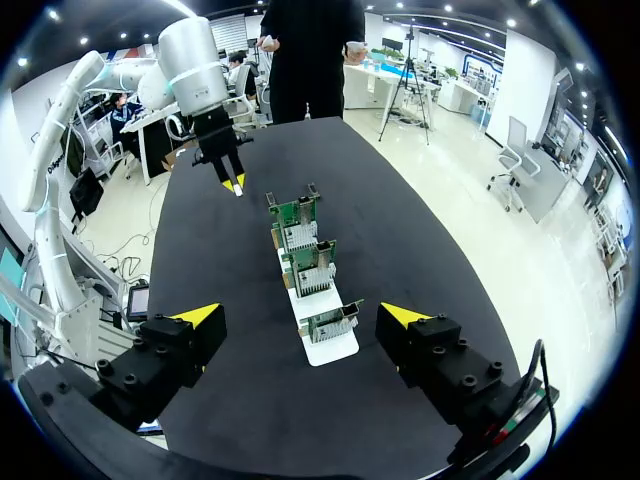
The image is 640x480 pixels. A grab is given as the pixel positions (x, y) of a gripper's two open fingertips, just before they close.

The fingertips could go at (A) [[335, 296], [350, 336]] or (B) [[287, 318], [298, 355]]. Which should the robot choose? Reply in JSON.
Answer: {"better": "A", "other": "misses"}

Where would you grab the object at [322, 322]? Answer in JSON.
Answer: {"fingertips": [[327, 297], [337, 339]]}

